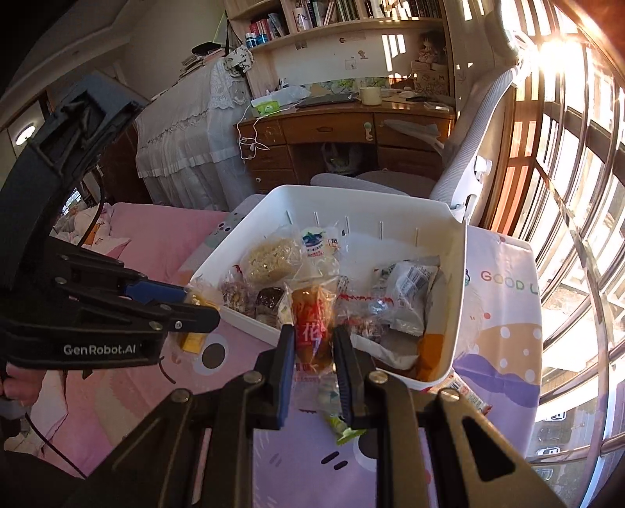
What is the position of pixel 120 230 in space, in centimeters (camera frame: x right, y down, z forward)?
(-117.8, -23.8, 109.4)

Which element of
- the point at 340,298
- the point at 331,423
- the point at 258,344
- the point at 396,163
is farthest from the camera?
the point at 396,163

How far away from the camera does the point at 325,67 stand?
113.7cm

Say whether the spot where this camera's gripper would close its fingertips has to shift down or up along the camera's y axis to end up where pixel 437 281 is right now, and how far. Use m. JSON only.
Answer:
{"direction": "up", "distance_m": 0.022}

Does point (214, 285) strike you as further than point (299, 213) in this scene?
No

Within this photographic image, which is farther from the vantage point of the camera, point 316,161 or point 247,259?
point 316,161

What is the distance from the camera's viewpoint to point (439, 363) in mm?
190

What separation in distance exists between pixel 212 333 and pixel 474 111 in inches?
32.08

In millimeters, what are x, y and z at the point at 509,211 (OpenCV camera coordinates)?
(654, -192, 581)

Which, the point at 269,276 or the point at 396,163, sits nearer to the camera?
the point at 269,276

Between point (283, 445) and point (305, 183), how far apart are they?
1399mm

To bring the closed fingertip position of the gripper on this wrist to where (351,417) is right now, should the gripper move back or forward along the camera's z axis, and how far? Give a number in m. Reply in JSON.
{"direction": "back", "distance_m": 0.066}

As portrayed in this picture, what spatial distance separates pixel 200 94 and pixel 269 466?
5.978 ft

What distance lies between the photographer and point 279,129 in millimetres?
1094

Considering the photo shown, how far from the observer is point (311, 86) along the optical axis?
128.2 cm

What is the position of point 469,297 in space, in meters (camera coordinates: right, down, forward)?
(0.218, 0.040, 0.282)

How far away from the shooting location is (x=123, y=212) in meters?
1.296

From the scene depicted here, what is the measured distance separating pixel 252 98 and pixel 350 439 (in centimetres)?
173.1

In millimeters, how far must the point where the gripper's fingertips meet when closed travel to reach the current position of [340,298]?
141

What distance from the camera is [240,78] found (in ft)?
3.699

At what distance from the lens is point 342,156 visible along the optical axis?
57.40 inches

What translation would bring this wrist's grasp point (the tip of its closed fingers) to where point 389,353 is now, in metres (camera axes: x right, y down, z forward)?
(0.075, 0.049, 0.094)

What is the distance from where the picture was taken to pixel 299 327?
0.119 m

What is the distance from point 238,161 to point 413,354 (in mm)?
1557

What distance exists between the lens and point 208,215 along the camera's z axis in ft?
2.784

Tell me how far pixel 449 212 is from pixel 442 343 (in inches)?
7.37

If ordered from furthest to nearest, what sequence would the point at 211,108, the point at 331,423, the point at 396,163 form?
the point at 211,108
the point at 396,163
the point at 331,423
